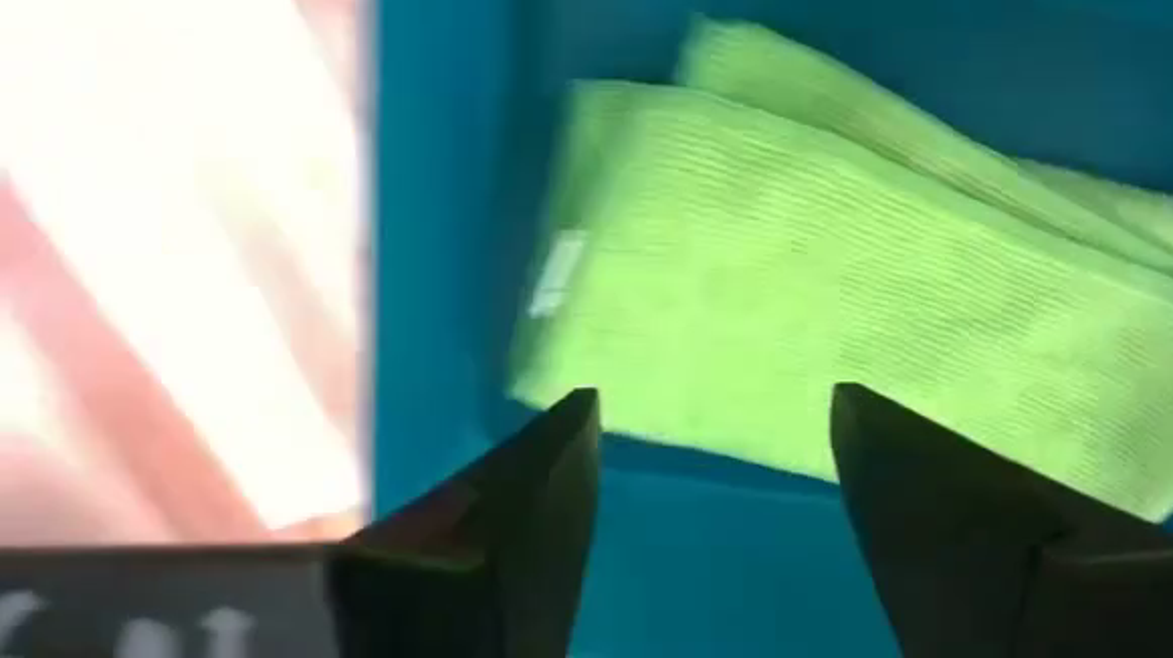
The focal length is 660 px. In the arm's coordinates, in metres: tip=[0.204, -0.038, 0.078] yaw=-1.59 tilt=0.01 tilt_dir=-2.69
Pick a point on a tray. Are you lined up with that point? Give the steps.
Tray: at (445, 174)
Where the gripper would land: (693, 303)
Error right in the picture ≈ -0.059 m
Error up in the picture ≈ 0.031 m
Picture right, in the arm's axes = (cos(yaw), sin(yaw)) = (cos(-1.59), sin(-1.59)) = (-0.019, -1.000)
Picture up, in the arm's axes = (-sin(yaw), cos(yaw)) = (1.000, -0.019)
Move = error right · picture right + error up · picture up = -0.059 · (-0.019, -1.000) + 0.031 · (1.000, -0.019) = (0.032, 0.058) m
Goal = tip + move = (0.204, -0.038) + (0.032, 0.058) = (0.236, 0.020) m
Length of the move = √(0.032² + 0.058²) = 0.066 m
Lined up (within 0.02 m)? 0.066 ≥ 0.02, so no
